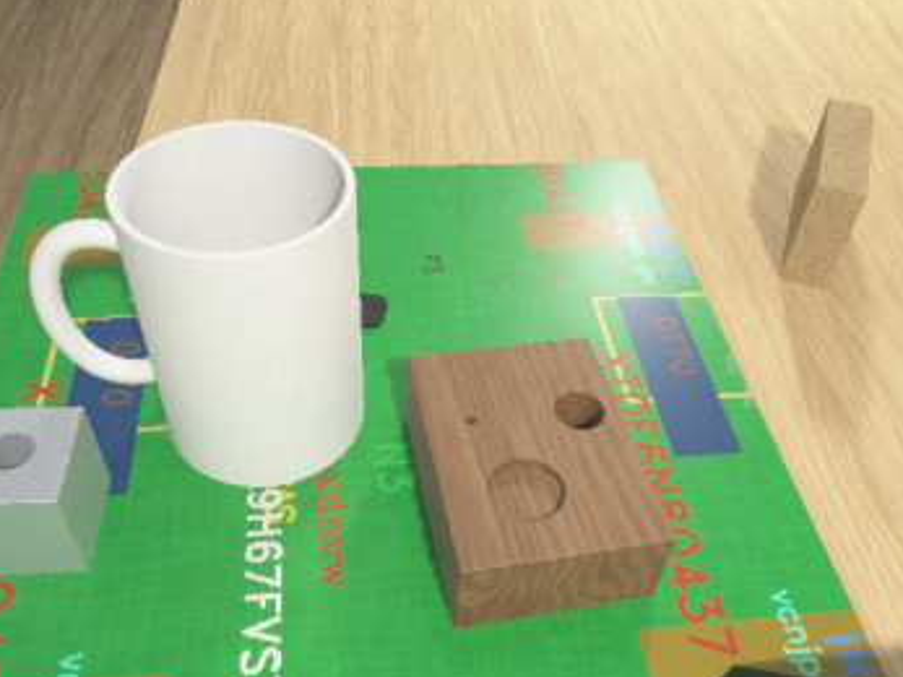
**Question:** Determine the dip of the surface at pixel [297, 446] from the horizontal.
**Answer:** approx. 90°

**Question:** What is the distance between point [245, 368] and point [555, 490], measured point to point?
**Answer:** approx. 12 cm

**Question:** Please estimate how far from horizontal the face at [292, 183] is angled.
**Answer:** approx. 90°

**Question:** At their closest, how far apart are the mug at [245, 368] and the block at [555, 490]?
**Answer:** approx. 2 cm

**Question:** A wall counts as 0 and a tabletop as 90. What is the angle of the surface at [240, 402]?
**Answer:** approx. 0°

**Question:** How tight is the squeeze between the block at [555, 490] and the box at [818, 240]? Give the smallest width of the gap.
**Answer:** approx. 15 cm

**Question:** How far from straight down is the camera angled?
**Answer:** approx. 47°

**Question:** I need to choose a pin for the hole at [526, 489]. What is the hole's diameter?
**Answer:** approx. 3 cm

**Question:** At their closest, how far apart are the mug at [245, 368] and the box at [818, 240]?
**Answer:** approx. 23 cm

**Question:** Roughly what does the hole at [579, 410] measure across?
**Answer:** approx. 2 cm

